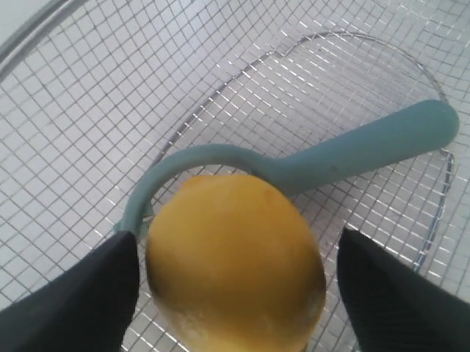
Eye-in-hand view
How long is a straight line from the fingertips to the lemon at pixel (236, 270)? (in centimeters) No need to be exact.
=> 3
